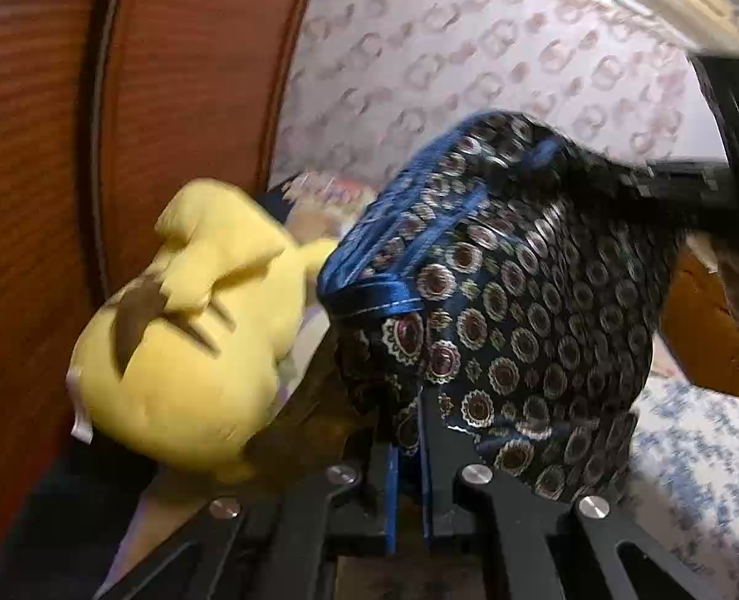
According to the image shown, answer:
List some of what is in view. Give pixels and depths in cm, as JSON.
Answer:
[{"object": "yellow plush", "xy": [193, 337], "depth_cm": 35.7}]

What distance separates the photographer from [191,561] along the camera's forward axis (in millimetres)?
52

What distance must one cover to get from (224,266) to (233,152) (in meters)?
0.614

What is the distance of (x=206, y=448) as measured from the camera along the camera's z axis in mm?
332

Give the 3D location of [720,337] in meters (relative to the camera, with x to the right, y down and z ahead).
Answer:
(1.563, 0.169, 1.139)

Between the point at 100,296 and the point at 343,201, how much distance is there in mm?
845

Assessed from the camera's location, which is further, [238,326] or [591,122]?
[591,122]

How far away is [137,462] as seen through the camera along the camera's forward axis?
37.9cm

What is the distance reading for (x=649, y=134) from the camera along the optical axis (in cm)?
155.7

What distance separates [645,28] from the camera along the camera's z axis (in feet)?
4.063

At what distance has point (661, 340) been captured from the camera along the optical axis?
1.074 meters

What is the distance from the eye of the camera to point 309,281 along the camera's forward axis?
59.6 centimetres

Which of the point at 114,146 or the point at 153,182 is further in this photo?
the point at 153,182

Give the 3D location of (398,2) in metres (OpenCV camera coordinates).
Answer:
(0.102, -1.522, 1.486)

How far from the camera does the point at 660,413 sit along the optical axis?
0.299 m

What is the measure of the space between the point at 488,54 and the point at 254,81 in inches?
53.08

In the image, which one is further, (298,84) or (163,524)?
(298,84)

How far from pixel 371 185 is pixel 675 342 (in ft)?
6.107
